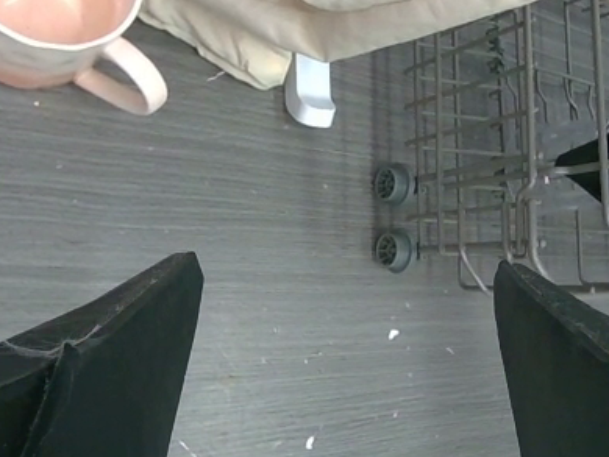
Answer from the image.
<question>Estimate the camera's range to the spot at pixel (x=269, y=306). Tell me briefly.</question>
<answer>Looks like 17.1 inches.</answer>
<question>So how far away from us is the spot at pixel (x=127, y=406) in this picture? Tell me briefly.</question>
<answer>4.2 inches, roughly.</answer>
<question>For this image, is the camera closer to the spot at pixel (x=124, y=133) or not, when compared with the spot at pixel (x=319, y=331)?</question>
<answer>yes</answer>
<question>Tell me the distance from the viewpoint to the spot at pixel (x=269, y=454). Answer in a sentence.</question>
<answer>That's 16.8 inches.</answer>
